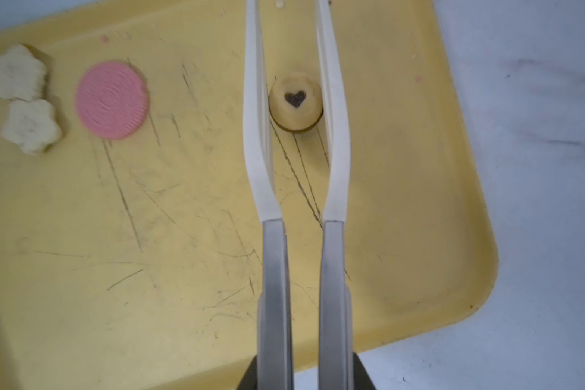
Question: Before I do anything, I need to know how wide the pink cookie at (110, 97) is.
(1) 6.3cm
(2) 4.3cm
(3) 3.0cm
(4) 2.1cm
Answer: 2

Question: Estimate the camera's range to the yellow tray at (110, 238).
(1) 9.6cm
(2) 15.0cm
Answer: 2

Question: camera to the pink cookie at (110, 97) distance pls
(1) 14.8cm
(2) 9.5cm
(3) 6.1cm
Answer: 1

